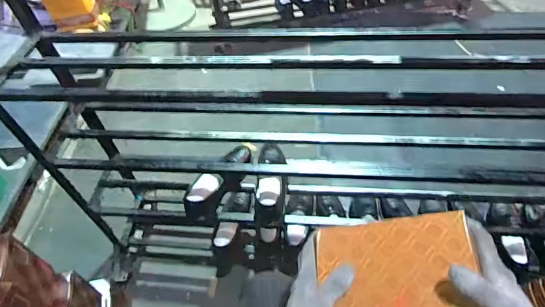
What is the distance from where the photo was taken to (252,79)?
2177mm

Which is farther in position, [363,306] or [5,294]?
[5,294]

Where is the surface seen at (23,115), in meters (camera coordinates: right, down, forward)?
(-1.011, -0.154, 1.484)

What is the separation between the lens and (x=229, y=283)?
131.0 cm

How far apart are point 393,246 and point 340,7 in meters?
2.196

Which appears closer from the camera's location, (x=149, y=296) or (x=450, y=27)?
(x=149, y=296)

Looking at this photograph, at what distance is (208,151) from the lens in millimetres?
1605

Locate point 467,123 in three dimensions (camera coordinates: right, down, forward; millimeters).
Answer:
(764, -116, 1431)

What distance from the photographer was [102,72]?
1.907 m

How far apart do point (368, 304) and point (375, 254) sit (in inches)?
2.46

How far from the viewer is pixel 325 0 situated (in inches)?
91.86

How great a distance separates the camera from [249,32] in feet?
8.031

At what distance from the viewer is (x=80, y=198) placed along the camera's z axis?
3.495 ft

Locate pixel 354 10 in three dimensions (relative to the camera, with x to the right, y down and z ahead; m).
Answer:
(0.540, -0.942, 2.405)

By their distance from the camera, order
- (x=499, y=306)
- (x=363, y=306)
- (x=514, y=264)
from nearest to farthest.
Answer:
1. (x=499, y=306)
2. (x=363, y=306)
3. (x=514, y=264)

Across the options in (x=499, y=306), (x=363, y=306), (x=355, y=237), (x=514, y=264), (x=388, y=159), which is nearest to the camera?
(x=499, y=306)

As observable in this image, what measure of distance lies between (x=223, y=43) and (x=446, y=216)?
6.842 feet

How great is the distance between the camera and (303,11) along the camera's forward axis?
2382 mm

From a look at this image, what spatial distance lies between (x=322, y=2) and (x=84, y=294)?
2088 mm

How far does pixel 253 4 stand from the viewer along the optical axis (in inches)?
101.09

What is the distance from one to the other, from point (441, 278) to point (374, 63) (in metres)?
0.448

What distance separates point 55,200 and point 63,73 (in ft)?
2.948

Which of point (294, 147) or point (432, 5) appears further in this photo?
point (432, 5)
